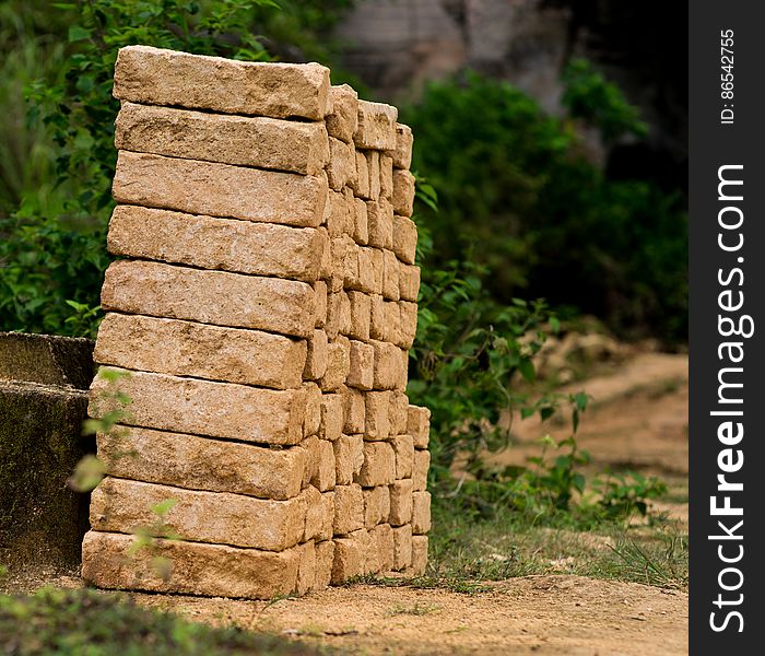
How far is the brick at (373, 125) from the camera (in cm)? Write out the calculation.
Endpoints: (375, 102), (375, 150)
Physical size ≈ 22.1 cm
Size in pixels = 150 - 102 = 48 px
Focal length ≈ 2600 px
Distance = focal length * physical size / size in pixels = 2600 * 22.1 / 48 = 1197.1 cm
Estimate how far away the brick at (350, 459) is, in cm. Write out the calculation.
Endpoints: (346, 435), (348, 484)
Physical size ≈ 22.3 cm
Size in pixels = sqrt((348 - 346)^2 + (484 - 435)^2) = 49 px
Distance = focal length * physical size / size in pixels = 2600 * 22.3 / 49 = 1183.3 cm
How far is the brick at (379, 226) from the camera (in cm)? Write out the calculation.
Endpoints: (384, 198), (386, 248)
Physical size ≈ 23.6 cm
Size in pixels = sqrt((386 - 384)^2 + (248 - 198)^2) = 50 px
Distance = focal length * physical size / size in pixels = 2600 * 23.6 / 50 = 1227.2 cm
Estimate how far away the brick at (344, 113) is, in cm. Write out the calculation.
Endpoints: (345, 84), (342, 141)
Physical size ≈ 24.2 cm
Size in pixels = sqrt((345 - 342)^2 + (141 - 84)^2) = 57 px
Distance = focal length * physical size / size in pixels = 2600 * 24.2 / 57 = 1103.9 cm
